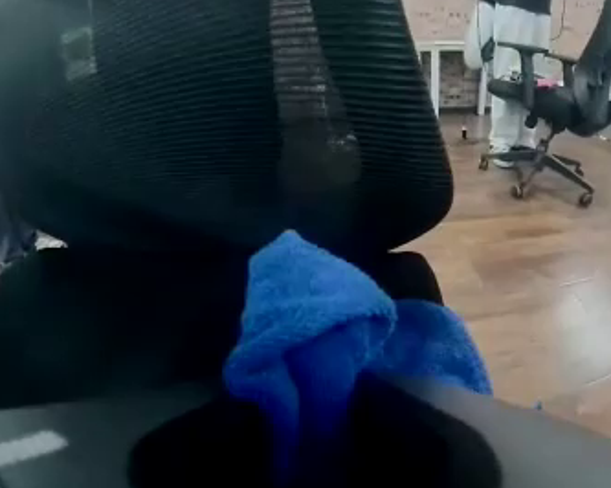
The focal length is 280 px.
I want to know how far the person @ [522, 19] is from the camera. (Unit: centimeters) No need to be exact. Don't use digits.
eighty-eight centimetres
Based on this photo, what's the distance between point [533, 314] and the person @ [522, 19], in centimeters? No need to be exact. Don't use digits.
one hundred thirty-nine centimetres
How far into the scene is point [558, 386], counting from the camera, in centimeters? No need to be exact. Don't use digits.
forty-nine centimetres
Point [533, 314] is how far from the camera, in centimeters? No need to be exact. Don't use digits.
sixty-six centimetres
